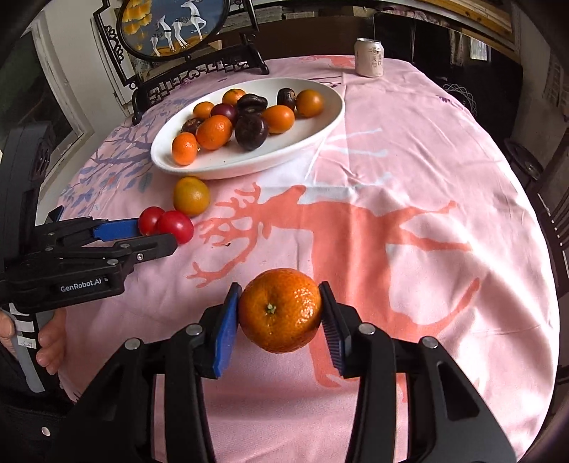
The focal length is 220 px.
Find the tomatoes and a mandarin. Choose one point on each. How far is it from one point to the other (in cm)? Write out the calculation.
Tomatoes: pixel (166, 223), depth ≈ 16.2 cm
Mandarin: pixel (280, 310), depth ≈ 9.4 cm
Offset in the image plane ≈ 10.3 cm
Depth offset = 16.2 - 9.4 = 6.8 cm
Straight-line distance = √(offset in the image plane² + depth offset²) = √(10.3² + 6.8²) = 12.3 cm
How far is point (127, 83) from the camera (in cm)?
39.0
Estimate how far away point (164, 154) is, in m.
0.240
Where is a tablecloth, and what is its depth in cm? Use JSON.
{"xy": [409, 178], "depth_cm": 17.8}
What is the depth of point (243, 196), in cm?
20.1
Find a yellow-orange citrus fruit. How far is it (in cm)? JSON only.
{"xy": [191, 196], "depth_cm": 17.4}
